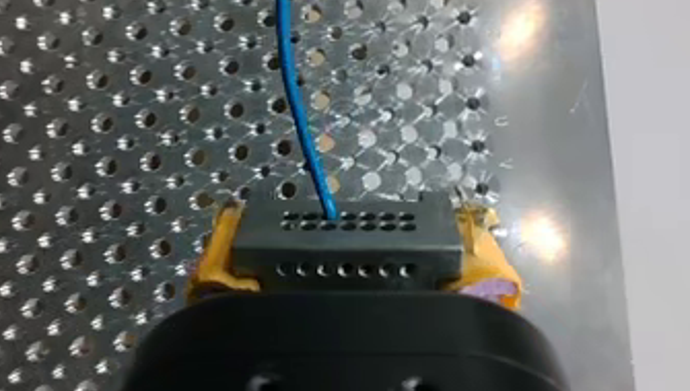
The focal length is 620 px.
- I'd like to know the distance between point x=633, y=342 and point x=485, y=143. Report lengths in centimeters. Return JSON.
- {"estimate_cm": 12.0}
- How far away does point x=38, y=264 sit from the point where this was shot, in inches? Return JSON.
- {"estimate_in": 11.2}
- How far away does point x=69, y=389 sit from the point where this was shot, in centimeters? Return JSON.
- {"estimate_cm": 28.4}
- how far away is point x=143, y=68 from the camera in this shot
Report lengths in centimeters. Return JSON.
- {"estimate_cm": 28.4}
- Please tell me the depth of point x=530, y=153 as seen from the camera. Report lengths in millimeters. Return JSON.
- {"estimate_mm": 289}
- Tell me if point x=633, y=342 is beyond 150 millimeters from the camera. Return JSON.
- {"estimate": true}
